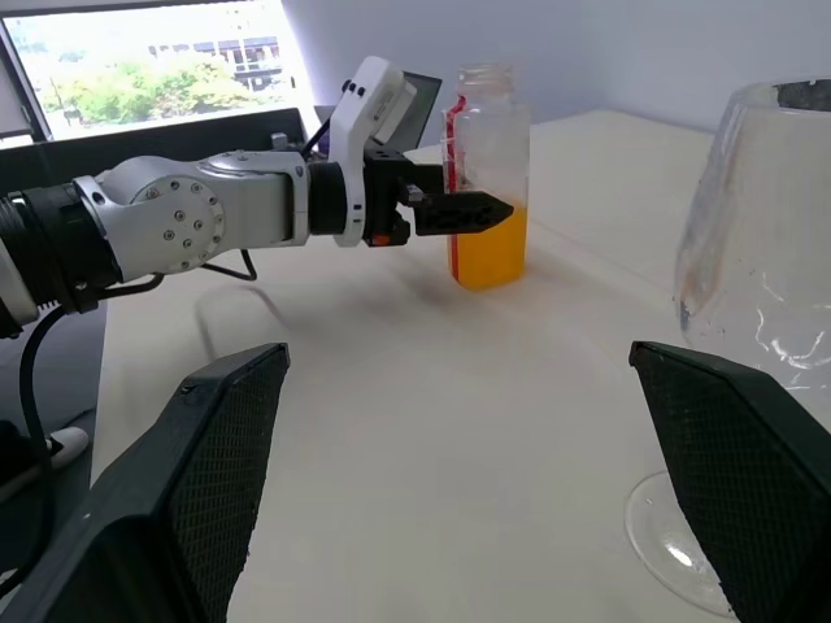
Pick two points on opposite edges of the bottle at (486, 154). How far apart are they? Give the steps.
Actual span ≈ 15.8 cm
Opposite edges: (486, 65), (486, 288)
Apparent span = 288 - 65 = 223 px
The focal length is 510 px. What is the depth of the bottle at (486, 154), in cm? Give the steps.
Depth = focal length × actual span / apparent span = 510 × 15.8 / 223 = 36.1 cm
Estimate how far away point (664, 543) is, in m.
0.209
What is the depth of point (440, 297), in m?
0.392
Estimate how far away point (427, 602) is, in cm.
19.7
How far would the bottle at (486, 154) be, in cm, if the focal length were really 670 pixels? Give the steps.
Depth = focal length × actual span / apparent span = 670 × 15.8 / 223 = 47.5 cm
